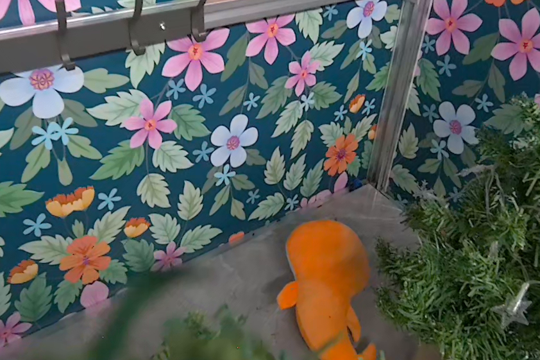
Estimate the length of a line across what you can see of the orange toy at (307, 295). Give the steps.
Physical size: about 10.2 cm
Edge pixels: (279, 292), (351, 300)
Size in the image = sqrt((351 - 279)^2 + (300 - 292)^2) = 72 px
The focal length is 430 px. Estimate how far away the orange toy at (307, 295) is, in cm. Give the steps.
Distance = focal length * physical size / size in the image = 430 * 10.2 / 72 = 60.9 cm
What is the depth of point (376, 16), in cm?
71.4
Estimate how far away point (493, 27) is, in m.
0.652
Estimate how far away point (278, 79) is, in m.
0.661
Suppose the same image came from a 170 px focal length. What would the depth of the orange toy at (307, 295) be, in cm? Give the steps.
Distance = focal length * physical size / size in the image = 170 * 10.2 / 72 = 24.1 cm
